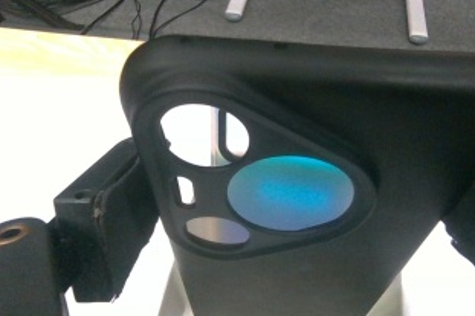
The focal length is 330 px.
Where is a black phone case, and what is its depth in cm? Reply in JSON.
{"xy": [321, 202], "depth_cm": 7.7}
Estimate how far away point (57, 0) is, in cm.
135.6
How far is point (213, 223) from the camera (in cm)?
8.4
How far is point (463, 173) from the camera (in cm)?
7.1
